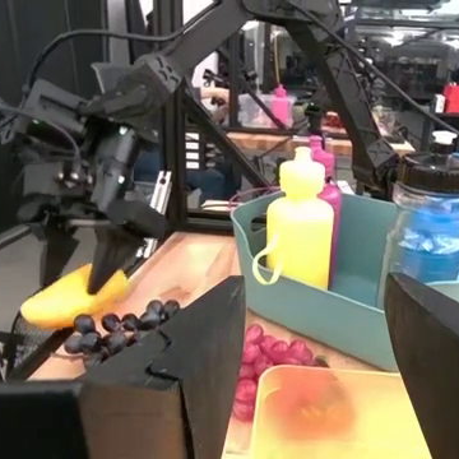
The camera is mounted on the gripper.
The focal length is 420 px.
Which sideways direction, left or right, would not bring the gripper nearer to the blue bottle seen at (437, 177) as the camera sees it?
Left.
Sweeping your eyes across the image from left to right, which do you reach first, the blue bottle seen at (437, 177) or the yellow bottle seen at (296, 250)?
The yellow bottle.
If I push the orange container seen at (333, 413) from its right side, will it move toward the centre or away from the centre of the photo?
Toward the centre.
